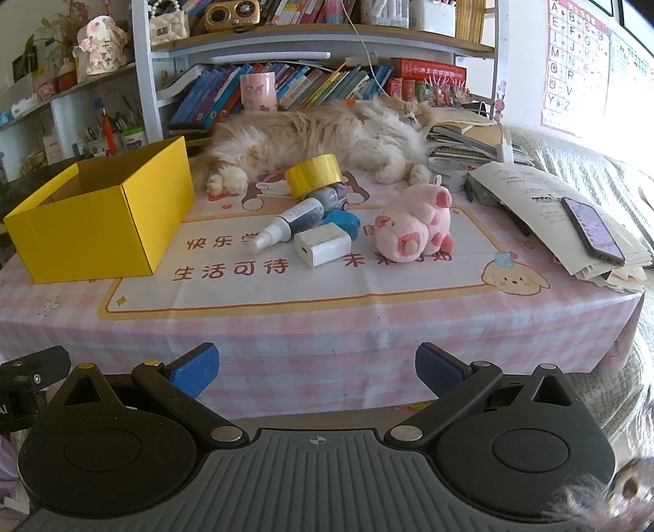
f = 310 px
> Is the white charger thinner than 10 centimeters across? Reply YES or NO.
YES
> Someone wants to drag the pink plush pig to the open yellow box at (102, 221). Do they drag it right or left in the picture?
left
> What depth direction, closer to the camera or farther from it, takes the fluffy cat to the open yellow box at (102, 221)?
closer
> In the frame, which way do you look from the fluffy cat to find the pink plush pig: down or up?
down
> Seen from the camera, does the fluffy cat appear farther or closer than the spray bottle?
farther
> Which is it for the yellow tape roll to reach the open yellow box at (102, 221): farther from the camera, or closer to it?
closer
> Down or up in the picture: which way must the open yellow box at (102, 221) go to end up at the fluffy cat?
up
